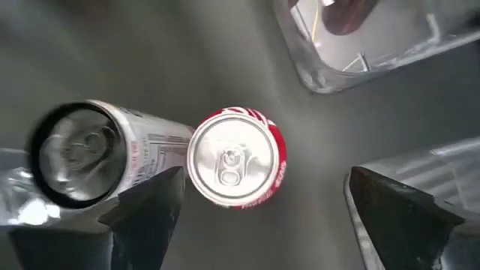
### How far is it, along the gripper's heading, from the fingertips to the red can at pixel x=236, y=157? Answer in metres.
~0.028 metres

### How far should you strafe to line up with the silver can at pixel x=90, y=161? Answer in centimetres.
8.9 centimetres left

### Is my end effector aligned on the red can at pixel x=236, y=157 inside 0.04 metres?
yes

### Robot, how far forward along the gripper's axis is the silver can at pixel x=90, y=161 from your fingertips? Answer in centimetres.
~1.4 centimetres

